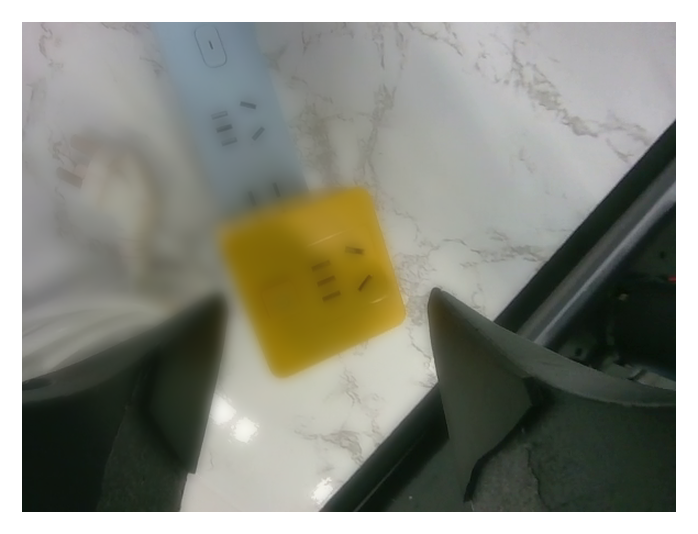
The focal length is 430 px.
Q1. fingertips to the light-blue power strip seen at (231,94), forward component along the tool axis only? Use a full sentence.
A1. Projected onto the approach axis, the distance from the fingertips to the light-blue power strip seen at (231,94) comes to 10.2 cm.

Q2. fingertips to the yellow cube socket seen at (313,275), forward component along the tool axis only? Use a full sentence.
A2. The gripper's remaining advance to be level with the yellow cube socket seen at (313,275) is 1.4 cm.

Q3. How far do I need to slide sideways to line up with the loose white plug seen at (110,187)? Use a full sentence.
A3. In the left-right direction, the loose white plug seen at (110,187) is displaced from the claw by 9.5 cm to the left.

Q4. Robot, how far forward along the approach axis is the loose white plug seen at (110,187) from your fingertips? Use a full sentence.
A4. The approach-axis offset between the TCP and the loose white plug seen at (110,187) is 6.0 cm.

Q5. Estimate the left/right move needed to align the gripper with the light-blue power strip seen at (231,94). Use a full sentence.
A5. The TCP must translate sideways to align with the light-blue power strip seen at (231,94), by 4.4 cm to the left.

